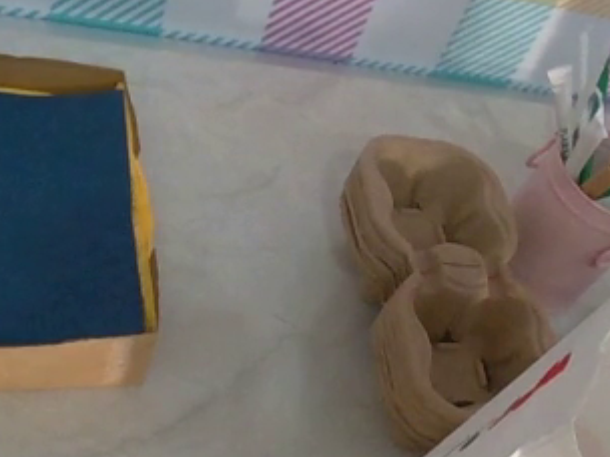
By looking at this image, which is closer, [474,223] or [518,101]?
[474,223]

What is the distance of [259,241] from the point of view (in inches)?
21.98

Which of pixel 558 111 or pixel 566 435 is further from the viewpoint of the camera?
pixel 558 111

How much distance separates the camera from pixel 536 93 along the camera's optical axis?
0.82 meters

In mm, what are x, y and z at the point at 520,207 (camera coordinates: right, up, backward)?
(159, 15, -578)

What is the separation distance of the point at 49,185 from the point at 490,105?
0.44 metres

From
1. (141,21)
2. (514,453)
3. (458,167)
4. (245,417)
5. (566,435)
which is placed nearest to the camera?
(566,435)

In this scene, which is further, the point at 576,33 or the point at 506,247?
the point at 576,33

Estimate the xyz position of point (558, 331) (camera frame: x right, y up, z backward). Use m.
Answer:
(0.196, -0.080, -0.595)

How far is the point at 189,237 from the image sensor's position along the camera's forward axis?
21.27 inches

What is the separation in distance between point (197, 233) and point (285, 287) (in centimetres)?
7.1

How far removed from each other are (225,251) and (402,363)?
0.537 ft

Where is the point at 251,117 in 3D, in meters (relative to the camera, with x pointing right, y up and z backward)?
(-0.041, 0.087, -0.637)

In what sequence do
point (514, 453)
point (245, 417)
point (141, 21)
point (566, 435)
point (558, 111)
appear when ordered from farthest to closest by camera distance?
point (141, 21)
point (558, 111)
point (245, 417)
point (514, 453)
point (566, 435)

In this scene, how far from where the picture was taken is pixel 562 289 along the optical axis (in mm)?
582

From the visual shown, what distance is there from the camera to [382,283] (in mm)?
501

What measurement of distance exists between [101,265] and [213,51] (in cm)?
28.8

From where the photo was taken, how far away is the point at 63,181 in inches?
19.30

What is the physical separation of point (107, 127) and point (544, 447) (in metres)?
0.39

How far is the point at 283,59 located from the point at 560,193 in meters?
0.29

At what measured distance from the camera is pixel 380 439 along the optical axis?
0.48m

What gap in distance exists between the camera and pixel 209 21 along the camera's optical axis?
2.260 feet

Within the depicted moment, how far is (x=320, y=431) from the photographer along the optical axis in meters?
0.48
